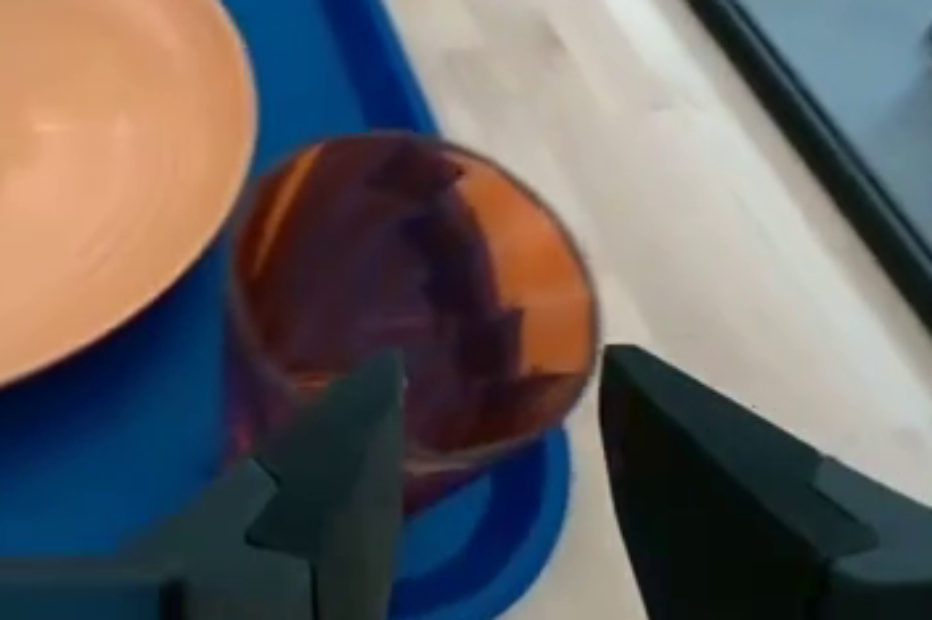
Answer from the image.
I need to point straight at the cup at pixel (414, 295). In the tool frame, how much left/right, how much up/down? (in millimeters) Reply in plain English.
The in-plane displacement from the gripper axis to the cup at pixel (414, 295) amounts to 11mm to the left and 38mm down.
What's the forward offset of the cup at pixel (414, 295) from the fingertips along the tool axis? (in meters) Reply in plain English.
Along the tool axis, the cup at pixel (414, 295) sits beyond the tool tip by 0.108m.
